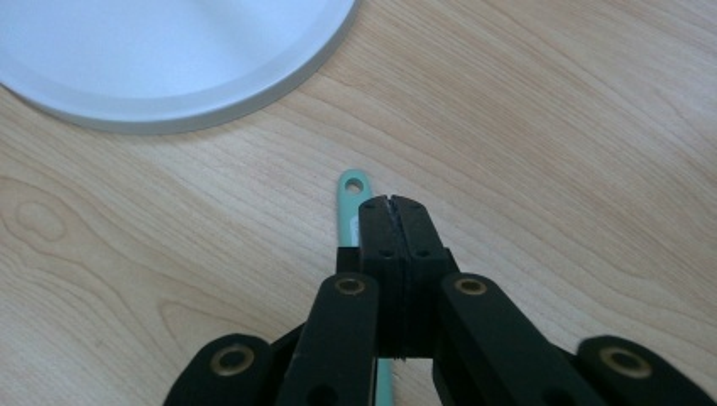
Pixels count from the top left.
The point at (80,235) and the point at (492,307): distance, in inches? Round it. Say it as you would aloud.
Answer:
Seven inches
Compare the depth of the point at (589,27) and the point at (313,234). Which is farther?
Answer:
The point at (589,27)
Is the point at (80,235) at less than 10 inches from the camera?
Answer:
Yes
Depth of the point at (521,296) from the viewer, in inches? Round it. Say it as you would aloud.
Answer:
Six inches
